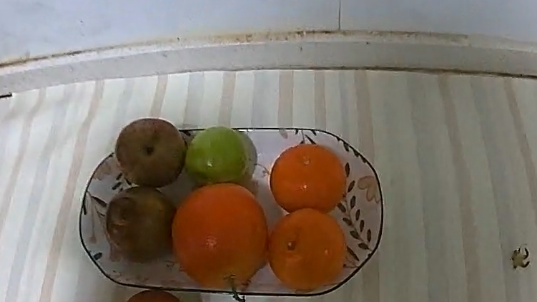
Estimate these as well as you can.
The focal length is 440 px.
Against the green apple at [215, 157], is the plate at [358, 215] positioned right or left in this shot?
right
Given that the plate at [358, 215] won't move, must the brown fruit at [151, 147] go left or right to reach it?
right
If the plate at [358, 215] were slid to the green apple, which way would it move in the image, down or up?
up
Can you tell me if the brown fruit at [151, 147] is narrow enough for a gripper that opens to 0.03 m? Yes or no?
no
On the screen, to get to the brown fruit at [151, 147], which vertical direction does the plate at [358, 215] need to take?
up
